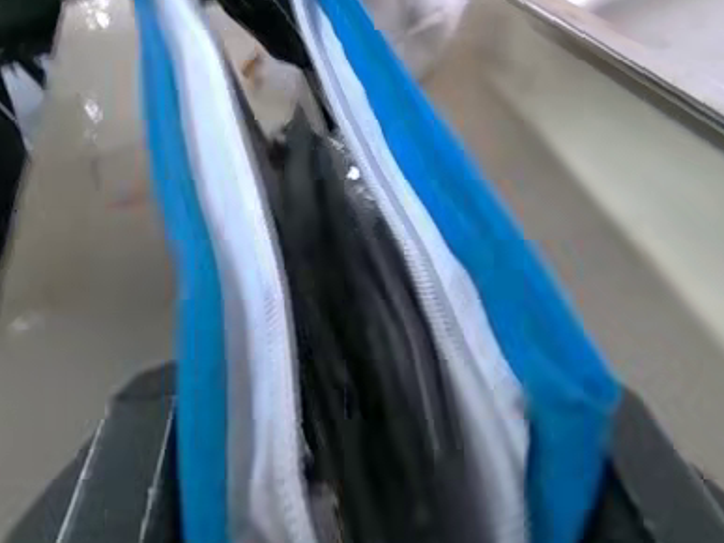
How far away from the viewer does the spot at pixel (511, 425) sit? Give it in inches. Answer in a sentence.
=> Looking through the camera, the spot at pixel (511, 425) is about 2.6 in away.
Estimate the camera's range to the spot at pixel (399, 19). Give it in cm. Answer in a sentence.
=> The spot at pixel (399, 19) appears at a camera distance of 27.5 cm.
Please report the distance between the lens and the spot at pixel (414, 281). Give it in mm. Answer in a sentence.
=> The estimated depth of the spot at pixel (414, 281) from the camera is 79 mm.
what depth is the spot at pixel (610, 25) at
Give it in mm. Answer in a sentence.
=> In camera coordinates, the spot at pixel (610, 25) has a depth of 273 mm.
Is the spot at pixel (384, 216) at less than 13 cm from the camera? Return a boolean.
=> true
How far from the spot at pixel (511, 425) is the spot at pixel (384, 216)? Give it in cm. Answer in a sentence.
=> The real-world distance between the spot at pixel (384, 216) and the spot at pixel (511, 425) is approximately 3.2 cm.
